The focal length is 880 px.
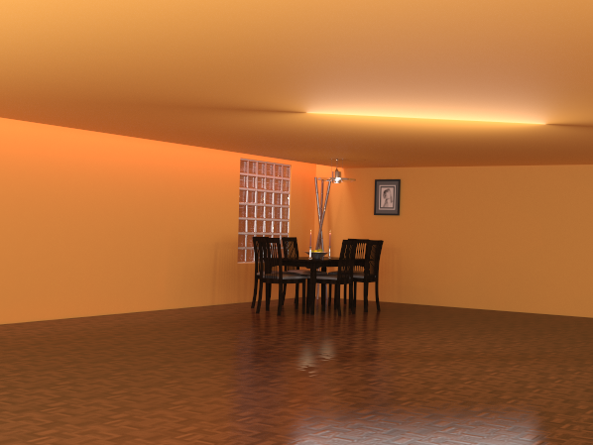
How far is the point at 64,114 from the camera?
676 cm

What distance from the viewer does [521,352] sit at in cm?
667

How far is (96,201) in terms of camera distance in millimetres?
8526

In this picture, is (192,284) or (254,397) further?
(192,284)

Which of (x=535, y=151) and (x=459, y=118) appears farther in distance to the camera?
(x=535, y=151)

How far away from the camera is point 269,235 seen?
35.9 feet

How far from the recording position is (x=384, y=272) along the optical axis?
11.2m

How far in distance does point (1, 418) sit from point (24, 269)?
4023 mm

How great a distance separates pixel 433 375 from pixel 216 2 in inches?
121

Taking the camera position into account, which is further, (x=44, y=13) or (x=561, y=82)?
(x=561, y=82)

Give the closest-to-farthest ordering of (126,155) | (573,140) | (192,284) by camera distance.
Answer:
(573,140) < (126,155) < (192,284)

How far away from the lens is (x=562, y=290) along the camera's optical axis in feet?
32.6

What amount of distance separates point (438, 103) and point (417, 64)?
1285 mm

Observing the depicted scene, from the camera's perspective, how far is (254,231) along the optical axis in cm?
1069

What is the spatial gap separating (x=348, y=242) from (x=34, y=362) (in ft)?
14.1

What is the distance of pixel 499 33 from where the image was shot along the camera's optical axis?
3.58 metres

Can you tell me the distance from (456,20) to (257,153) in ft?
20.8

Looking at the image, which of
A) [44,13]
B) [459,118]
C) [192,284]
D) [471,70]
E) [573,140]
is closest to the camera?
[44,13]

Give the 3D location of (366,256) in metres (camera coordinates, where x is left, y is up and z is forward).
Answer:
(-0.77, -0.37, 9.70)

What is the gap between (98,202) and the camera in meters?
8.55

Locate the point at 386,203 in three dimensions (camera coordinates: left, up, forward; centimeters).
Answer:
(-114, 24, 1118)

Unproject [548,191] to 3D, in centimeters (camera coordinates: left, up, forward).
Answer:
(-290, 35, 1004)

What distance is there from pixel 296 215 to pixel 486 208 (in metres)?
2.47
